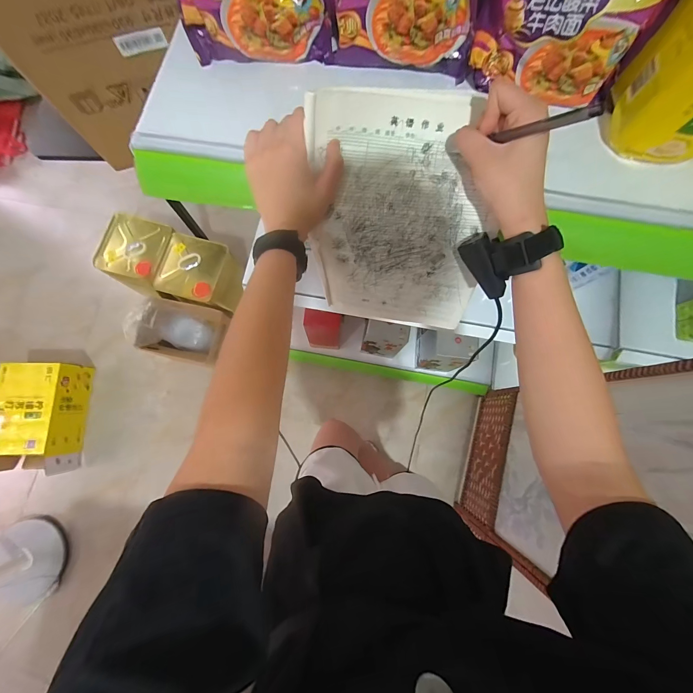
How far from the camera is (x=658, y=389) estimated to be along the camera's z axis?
1.806 ft

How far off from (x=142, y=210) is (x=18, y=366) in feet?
2.820

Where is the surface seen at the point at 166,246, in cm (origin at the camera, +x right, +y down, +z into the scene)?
(-67.3, -37.3, 114.0)

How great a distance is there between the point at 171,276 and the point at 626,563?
1.292 meters

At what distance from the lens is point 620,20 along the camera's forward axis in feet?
0.897

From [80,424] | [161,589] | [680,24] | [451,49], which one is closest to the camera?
[161,589]

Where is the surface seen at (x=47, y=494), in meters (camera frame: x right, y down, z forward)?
(-1.188, 0.589, 1.211)

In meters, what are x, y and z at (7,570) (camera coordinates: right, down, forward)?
(-1.238, 0.820, 1.115)

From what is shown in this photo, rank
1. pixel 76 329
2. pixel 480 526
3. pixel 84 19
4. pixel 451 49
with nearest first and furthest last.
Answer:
pixel 451 49 < pixel 84 19 < pixel 480 526 < pixel 76 329

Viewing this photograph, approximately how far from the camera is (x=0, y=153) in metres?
1.527

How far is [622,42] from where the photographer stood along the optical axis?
28.8 centimetres

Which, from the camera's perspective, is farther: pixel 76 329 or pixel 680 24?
pixel 76 329

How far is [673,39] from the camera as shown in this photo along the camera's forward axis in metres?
0.268

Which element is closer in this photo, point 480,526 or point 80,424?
point 480,526

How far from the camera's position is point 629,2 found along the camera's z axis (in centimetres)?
26.3

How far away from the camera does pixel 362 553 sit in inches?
15.67

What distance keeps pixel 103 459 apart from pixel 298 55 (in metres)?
1.629

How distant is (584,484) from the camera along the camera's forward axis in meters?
0.260

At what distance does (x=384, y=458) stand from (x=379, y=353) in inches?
17.88

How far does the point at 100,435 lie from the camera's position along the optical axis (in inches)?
52.44

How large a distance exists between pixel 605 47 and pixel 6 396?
5.952 ft

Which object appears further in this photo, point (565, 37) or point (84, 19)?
point (84, 19)

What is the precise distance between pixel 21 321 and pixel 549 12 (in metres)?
1.999
